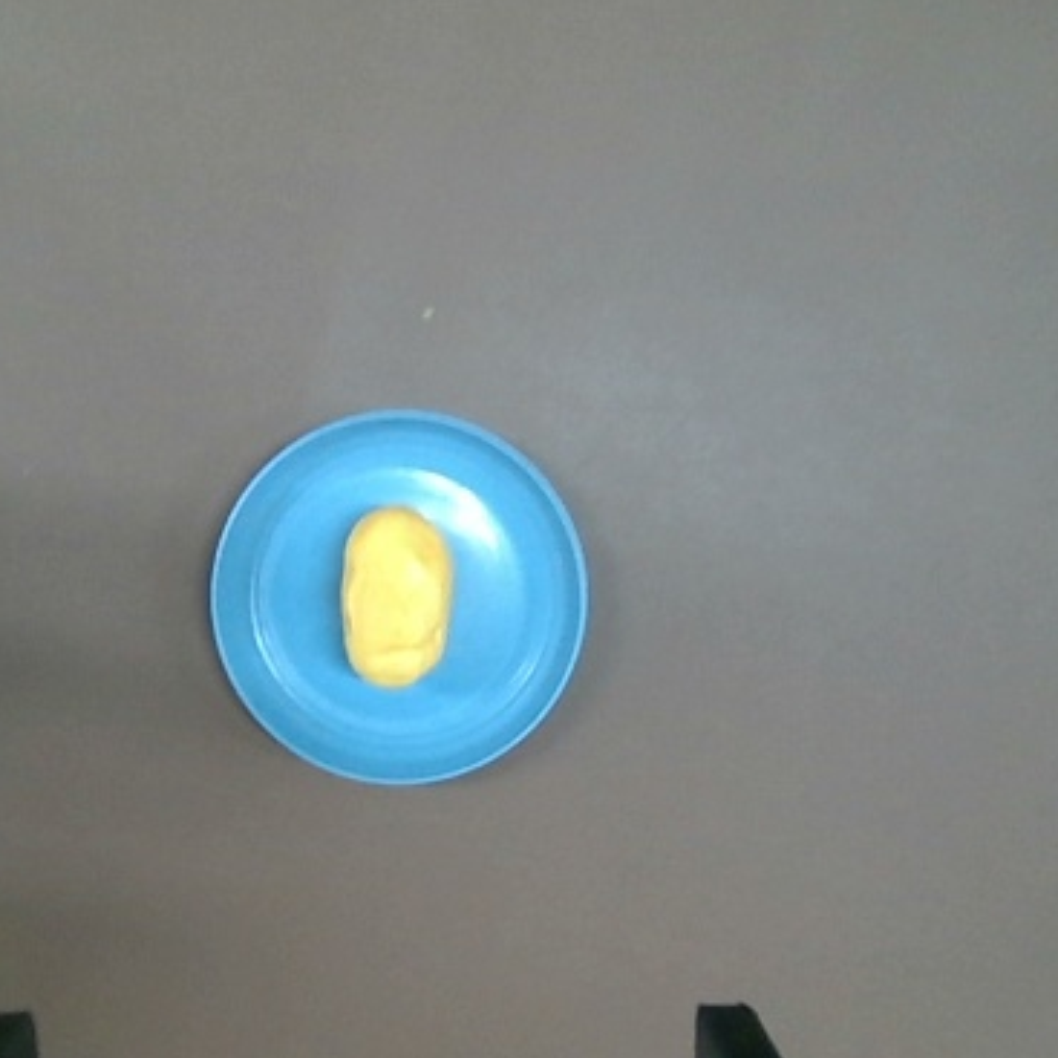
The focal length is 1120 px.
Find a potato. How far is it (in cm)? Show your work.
Location: (393, 598)
Opposite edges: (397, 505), (397, 687)
Apparent span = 687 − 505 = 182 px
Actual span ≈ 9.2 cm
Distance = focal length × actual span / apparent span = 1120 × 9.2 / 182 = 56.6 cm
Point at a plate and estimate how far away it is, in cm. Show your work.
Location: (523, 699)
Opposite edges: (267, 464), (532, 729)
Apparent span = √((532 − 267)² + (729 − 464)²) = 375 px
Actual span ≈ 19.8 cm
Distance = focal length × actual span / apparent span = 1120 × 19.8 / 375 = 59.1 cm
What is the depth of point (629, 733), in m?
0.620
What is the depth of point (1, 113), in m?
0.578
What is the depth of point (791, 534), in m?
0.606
